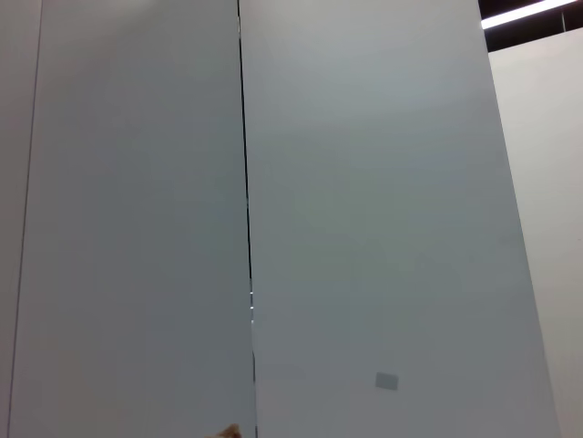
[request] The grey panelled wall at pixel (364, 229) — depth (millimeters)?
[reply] ~814 mm
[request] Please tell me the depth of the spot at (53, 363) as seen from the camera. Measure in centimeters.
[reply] ~54.1 cm
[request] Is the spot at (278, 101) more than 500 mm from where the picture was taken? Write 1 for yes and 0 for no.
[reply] 1
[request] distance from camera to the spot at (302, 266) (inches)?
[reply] ~33.2 in
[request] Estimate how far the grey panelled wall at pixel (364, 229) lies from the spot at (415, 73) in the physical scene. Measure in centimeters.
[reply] ~25.0 cm
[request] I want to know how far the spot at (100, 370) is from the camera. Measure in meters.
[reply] ~0.588 m
